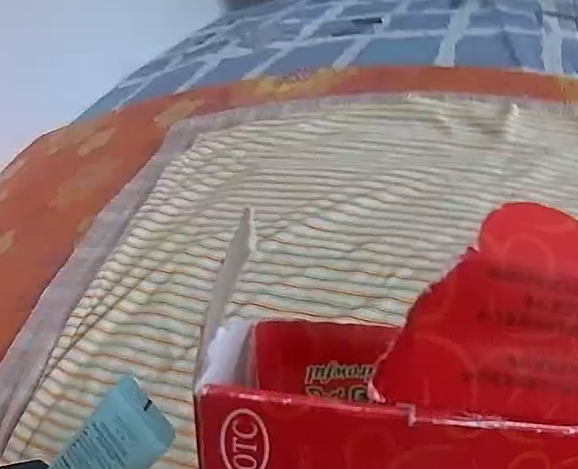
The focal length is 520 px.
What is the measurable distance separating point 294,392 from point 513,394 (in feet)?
0.098

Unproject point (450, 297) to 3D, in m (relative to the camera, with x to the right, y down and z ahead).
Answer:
(0.020, 0.008, 0.061)

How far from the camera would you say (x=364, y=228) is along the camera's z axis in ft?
1.149

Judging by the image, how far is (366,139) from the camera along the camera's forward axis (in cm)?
44.3

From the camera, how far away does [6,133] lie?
900 millimetres

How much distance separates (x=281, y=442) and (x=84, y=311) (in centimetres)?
35.0

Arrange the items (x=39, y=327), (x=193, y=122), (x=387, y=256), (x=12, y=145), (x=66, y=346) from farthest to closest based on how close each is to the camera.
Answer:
(x=12, y=145), (x=193, y=122), (x=39, y=327), (x=66, y=346), (x=387, y=256)

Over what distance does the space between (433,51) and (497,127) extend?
1.117ft

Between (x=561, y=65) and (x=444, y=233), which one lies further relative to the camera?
(x=561, y=65)

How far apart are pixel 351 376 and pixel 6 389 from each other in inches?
14.75

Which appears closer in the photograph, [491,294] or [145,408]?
[491,294]

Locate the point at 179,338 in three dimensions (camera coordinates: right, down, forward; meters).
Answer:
(-0.071, 0.063, 0.322)

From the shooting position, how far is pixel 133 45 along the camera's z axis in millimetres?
1170

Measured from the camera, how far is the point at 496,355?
0.060 meters

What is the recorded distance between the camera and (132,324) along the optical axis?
0.345 metres

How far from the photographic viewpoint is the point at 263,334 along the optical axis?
0.240 ft

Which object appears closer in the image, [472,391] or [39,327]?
[472,391]

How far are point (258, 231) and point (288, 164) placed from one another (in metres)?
0.087

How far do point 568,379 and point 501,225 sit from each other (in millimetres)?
22

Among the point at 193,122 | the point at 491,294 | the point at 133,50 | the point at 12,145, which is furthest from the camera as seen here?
the point at 133,50

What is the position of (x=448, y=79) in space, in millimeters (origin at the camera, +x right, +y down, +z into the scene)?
(167, -185, 553)

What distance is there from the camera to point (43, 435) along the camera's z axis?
296mm

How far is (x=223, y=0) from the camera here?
1.433m
